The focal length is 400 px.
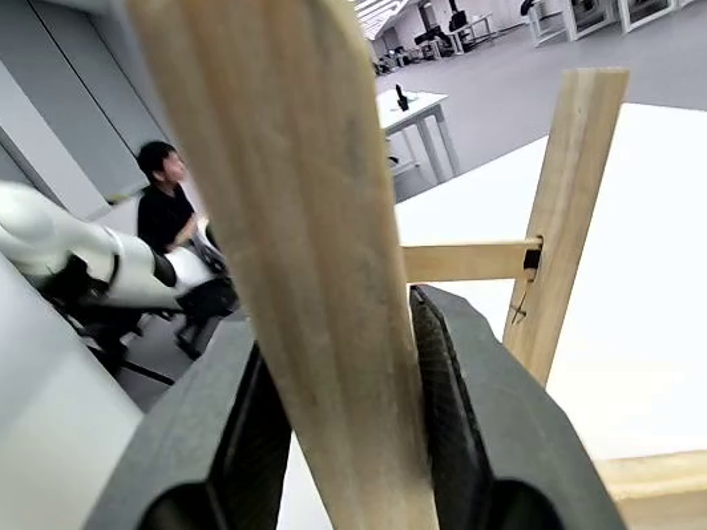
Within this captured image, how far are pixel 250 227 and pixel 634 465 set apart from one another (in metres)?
0.12

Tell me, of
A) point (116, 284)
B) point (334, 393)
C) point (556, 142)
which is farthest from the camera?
point (116, 284)

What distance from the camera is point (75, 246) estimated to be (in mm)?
348

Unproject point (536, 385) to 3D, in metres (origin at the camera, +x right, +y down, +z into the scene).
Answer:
(0.028, 0.018, 0.061)

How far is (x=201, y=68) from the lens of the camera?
2.02 inches

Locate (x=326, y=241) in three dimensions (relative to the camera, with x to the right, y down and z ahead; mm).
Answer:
(-4, -4, 60)

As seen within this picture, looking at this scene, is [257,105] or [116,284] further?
[116,284]

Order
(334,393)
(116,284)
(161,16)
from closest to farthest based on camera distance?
(161,16) → (334,393) → (116,284)

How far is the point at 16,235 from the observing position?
309 millimetres

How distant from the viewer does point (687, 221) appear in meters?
0.42

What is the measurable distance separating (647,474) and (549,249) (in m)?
0.08

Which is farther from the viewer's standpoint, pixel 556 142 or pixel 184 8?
pixel 556 142

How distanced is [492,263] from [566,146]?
0.165ft

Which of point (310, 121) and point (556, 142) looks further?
point (556, 142)

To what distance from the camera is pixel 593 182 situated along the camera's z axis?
5.80 inches

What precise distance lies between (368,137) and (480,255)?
118 mm

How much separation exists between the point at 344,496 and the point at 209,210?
62mm

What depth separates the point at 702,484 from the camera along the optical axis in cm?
10.5

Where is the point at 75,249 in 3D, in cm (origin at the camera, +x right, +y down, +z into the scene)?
(-24.1, -1.4, 34.8)

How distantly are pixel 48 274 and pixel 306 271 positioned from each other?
0.36m

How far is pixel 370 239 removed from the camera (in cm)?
6.1

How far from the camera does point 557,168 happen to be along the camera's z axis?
15.7 cm

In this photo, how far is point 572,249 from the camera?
0.16 metres
